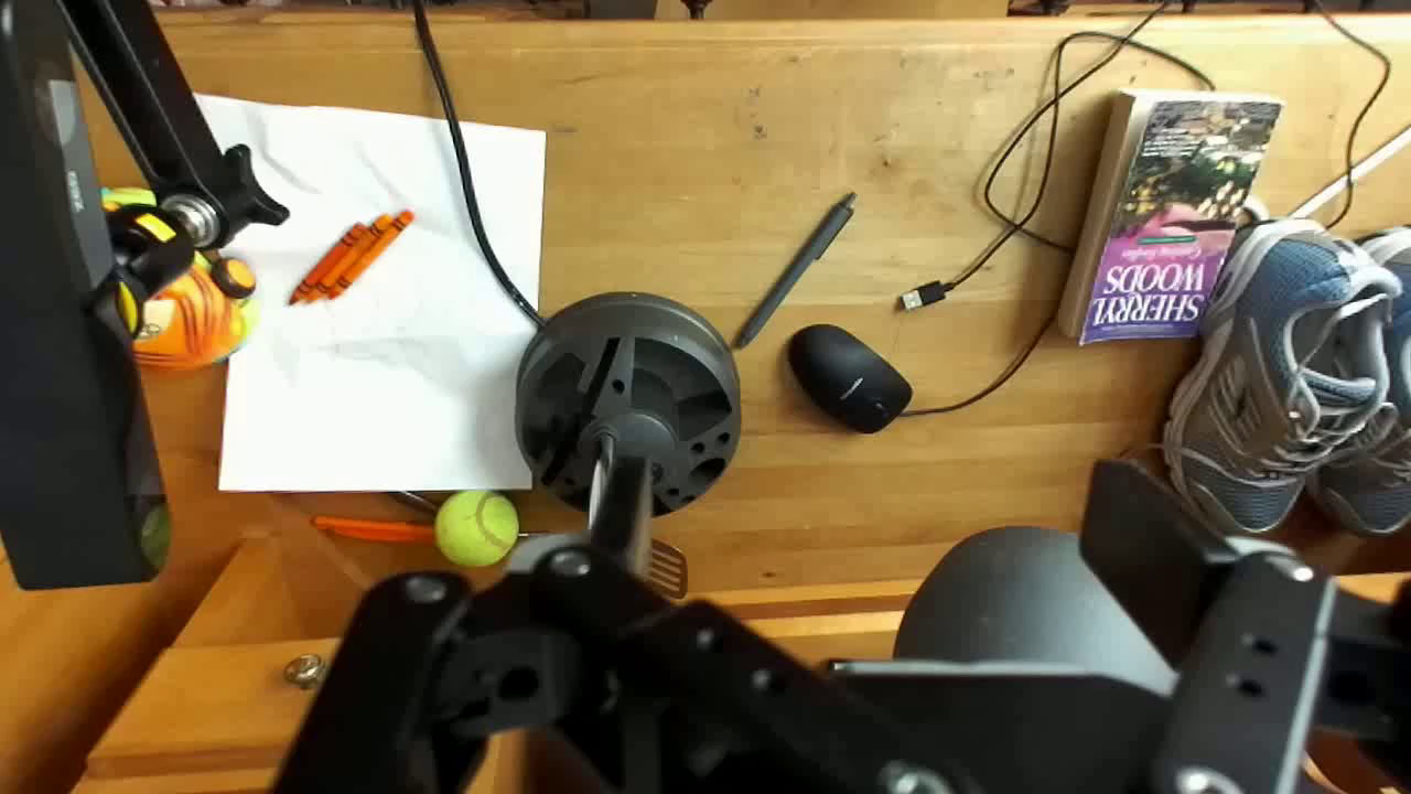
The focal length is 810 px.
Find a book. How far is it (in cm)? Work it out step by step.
Location: (1174, 215)
Edges: (1137, 339), (1200, 92)
Span in pixels = sqrt((1200 - 1137)^2 + (339 - 92)^2) = 255 px
True span ≈ 17.2 cm
Distance from the camera = focal length * true span / span in pixels = 810 * 17.2 / 255 = 54.6 cm
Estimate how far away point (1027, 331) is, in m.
0.635
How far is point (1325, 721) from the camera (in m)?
0.114
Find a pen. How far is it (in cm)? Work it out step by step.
Location: (795, 271)
Edges: (739, 348), (855, 194)
Span in pixels = sqrt((855 - 739)^2 + (348 - 194)^2) = 193 px
True span ≈ 14.0 cm
Distance from the camera = focal length * true span / span in pixels = 810 * 14.0 / 193 = 58.8 cm
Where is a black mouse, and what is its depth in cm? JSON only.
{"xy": [847, 377], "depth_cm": 60.8}
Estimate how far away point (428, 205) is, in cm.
54.7
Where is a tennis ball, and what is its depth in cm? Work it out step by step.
Location: (475, 528)
Edges: (433, 529), (519, 529)
Span in pixels = 519 - 433 = 86 px
True span ≈ 6.4 cm
Distance from the camera = focal length * true span / span in pixels = 810 * 6.4 / 86 = 60.3 cm
